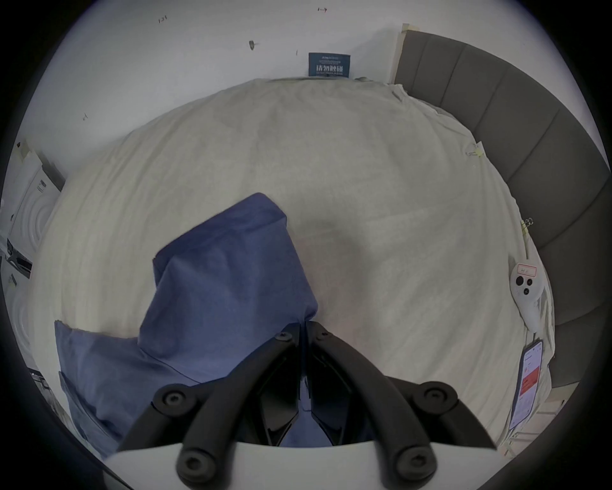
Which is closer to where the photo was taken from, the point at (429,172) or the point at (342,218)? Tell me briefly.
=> The closer one is the point at (342,218).
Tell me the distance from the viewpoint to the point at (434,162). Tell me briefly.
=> Close to 23.6 cm.
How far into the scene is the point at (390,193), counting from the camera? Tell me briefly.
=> 20.7 cm, roughly.
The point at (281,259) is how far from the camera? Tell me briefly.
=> Estimated at 17.0 cm.
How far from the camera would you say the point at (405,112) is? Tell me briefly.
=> Depth: 32.3 cm.
